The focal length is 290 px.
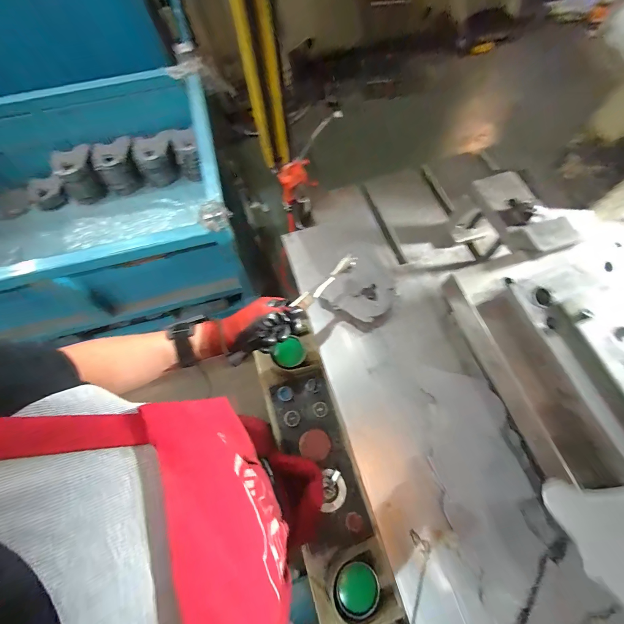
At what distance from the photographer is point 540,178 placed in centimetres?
70.6

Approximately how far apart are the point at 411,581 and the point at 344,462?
7.45 inches

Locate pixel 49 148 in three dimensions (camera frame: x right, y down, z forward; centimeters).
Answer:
(-87.9, -54.7, 97.9)

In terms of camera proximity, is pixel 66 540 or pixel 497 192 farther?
pixel 497 192

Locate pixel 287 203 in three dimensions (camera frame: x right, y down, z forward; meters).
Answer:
(-0.061, -0.272, 0.735)

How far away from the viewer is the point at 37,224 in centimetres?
100.6

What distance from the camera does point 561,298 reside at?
38.0cm

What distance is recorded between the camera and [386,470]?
49.9 cm

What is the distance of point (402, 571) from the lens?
17.00 inches

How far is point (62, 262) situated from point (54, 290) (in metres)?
0.16

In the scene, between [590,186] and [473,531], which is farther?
[590,186]

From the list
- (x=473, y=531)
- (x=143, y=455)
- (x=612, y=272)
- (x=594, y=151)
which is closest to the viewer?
(x=143, y=455)

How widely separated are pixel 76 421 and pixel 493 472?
1.754ft

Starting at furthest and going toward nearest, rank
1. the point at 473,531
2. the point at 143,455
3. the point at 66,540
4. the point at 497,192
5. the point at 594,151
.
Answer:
the point at 594,151 → the point at 497,192 → the point at 473,531 → the point at 143,455 → the point at 66,540

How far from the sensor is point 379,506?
0.47 m

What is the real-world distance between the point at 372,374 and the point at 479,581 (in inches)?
13.01

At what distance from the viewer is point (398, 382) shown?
53.2cm

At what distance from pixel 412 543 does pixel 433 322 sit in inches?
14.27

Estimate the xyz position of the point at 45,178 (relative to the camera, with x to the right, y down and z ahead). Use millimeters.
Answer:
(-900, -450, 987)

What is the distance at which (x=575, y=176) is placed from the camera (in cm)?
64.1

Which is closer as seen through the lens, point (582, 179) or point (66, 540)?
point (66, 540)

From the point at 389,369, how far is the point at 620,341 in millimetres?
306

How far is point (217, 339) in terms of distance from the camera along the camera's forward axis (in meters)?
0.41
